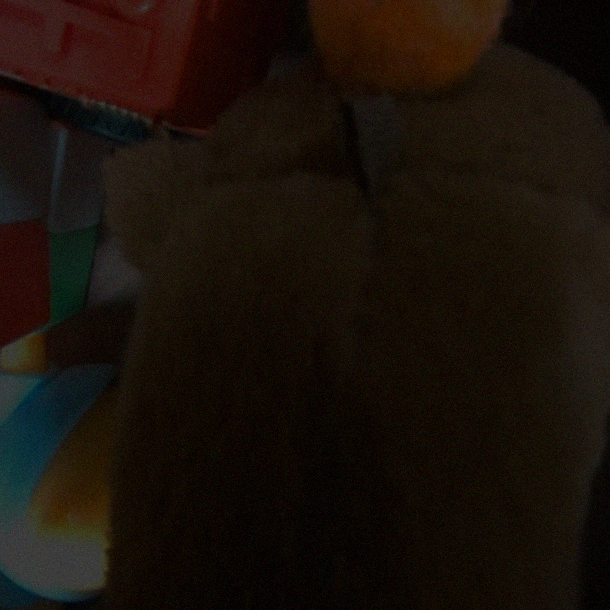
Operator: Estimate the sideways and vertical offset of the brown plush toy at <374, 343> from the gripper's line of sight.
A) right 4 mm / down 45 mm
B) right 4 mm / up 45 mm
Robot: B
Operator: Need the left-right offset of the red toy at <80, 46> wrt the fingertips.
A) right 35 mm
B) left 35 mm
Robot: B
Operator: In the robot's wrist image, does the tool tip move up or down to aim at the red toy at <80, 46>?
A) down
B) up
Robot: B
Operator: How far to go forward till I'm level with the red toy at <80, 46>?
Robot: 16 mm.
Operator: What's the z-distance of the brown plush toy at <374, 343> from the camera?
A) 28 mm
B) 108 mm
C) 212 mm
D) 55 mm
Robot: D
